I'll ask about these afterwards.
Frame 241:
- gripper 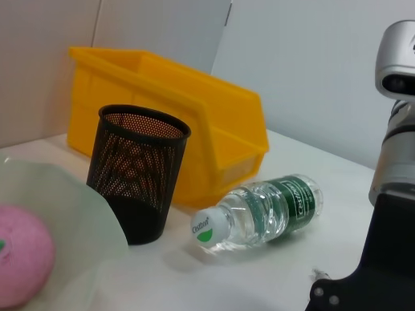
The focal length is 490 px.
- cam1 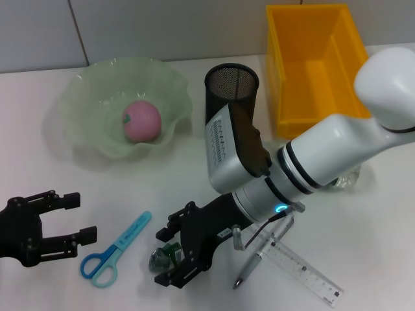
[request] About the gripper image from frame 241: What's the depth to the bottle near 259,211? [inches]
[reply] 18.3 inches
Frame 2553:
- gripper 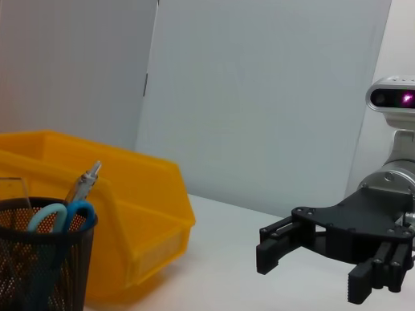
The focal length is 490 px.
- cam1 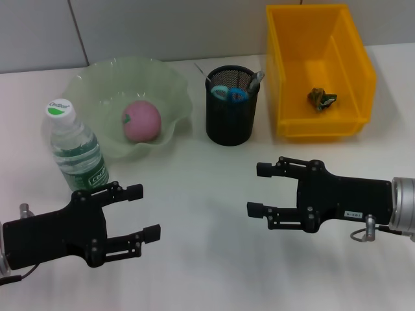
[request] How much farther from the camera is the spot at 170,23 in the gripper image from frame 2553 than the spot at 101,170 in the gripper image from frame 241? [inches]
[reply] 19.3 inches
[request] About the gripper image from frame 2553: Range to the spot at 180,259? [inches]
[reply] 23.5 inches
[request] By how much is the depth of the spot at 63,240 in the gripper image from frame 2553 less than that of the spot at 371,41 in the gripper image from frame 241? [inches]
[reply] 20.9 inches
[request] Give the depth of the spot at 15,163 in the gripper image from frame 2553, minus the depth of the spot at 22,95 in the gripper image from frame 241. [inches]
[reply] -3.1 inches
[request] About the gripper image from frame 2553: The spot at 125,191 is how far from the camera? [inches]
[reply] 22.5 inches
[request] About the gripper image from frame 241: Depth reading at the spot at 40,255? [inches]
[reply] 12.4 inches
